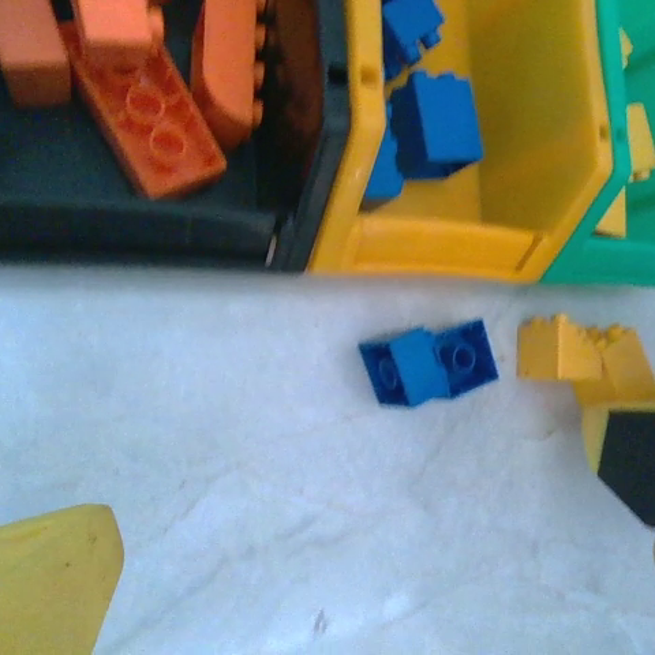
How should the yellow-orange bin located at <531, 85> be displaced, using the camera's left/right, up/down and forward/back directions, so that it sits where the blue lego located at <434, 122> is? Measure in cm. Count right and down and forward as positive.
=> -4.8, +2.5, -1.7
Versus the yellow lego located at <556, 348>, is the blue lego located at <434, 122> further right or further left in the image?
=> left
Considering only the image's vertical axis, to reach the blue lego located at <434, 122>, which way does the yellow lego located at <556, 348> need to move?
=> up
Given a 7 cm finger opening, is the yellow lego located at <556, 348> too wide?
=> no
